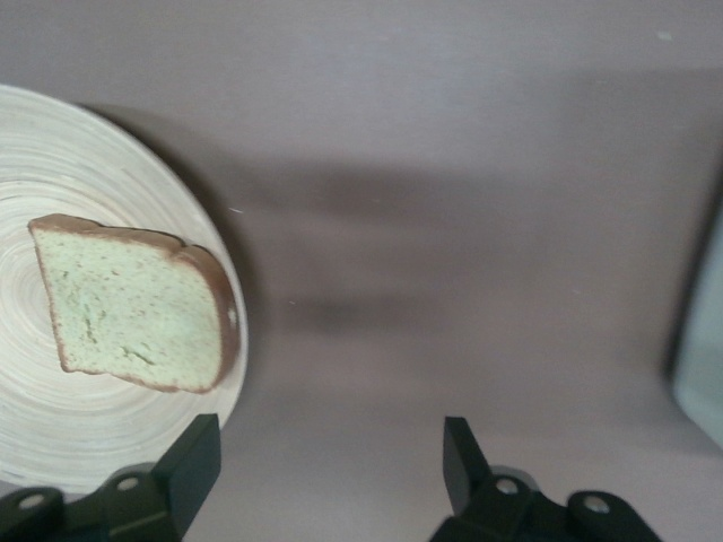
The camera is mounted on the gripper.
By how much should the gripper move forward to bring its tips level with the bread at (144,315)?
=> 13.6 cm
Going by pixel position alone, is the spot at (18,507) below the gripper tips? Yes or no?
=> yes
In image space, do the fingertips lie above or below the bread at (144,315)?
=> below
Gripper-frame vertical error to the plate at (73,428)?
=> down 8.8 cm
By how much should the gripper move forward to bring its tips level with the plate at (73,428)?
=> 18.2 cm
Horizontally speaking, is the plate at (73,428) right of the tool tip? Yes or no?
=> no
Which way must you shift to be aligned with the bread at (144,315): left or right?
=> left
